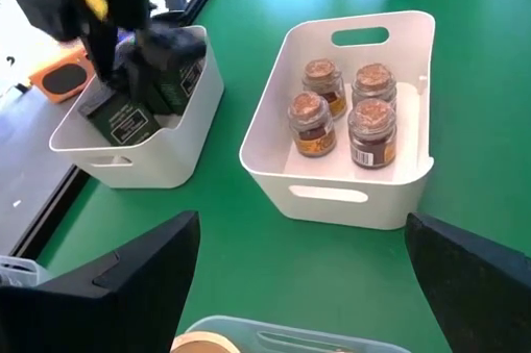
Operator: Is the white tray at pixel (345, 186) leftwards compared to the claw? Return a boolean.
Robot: False
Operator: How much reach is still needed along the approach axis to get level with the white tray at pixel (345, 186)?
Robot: Roughly 116 millimeters.
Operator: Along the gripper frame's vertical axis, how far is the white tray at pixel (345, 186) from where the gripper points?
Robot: Down 35 millimeters.
